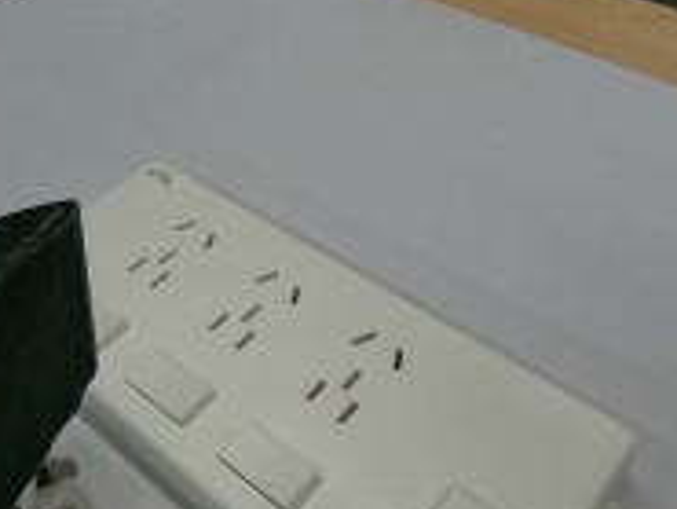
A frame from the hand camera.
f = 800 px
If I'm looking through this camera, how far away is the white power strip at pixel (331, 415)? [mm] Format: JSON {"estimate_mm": 237}
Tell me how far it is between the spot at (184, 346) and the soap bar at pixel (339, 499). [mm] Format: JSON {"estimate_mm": null}
